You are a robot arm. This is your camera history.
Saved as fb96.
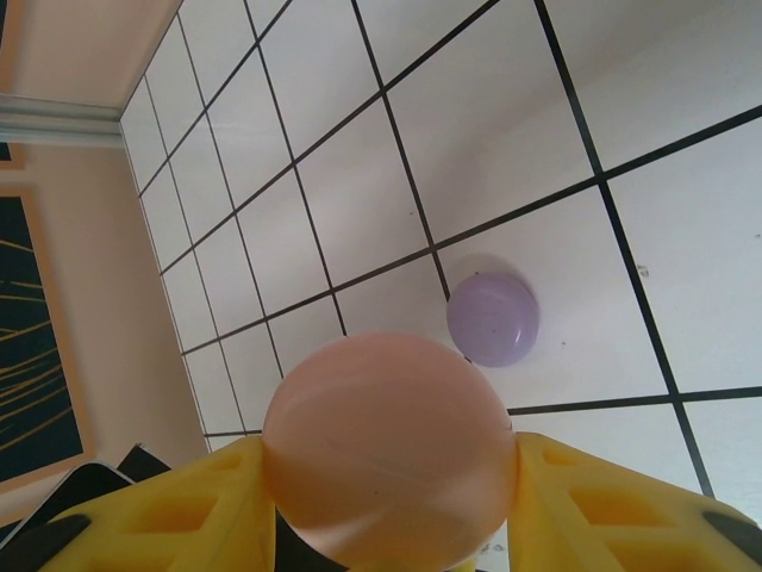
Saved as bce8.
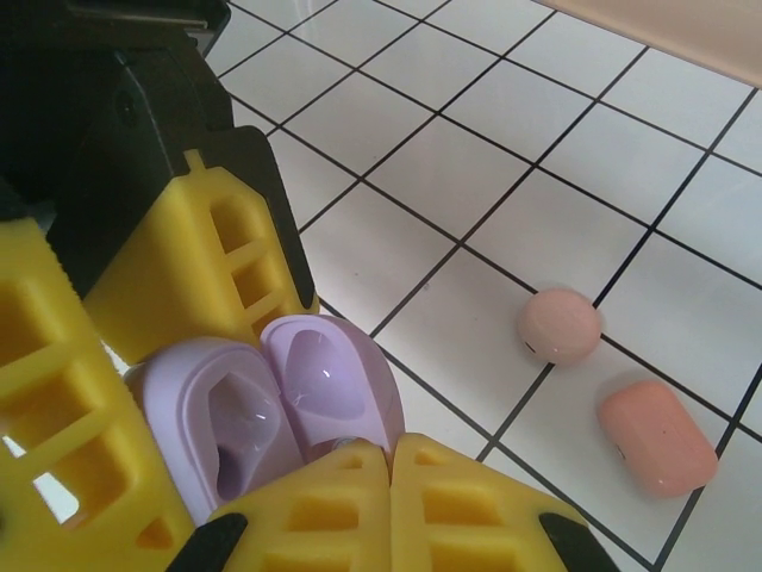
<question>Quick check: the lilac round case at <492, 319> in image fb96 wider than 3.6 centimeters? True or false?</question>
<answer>True</answer>
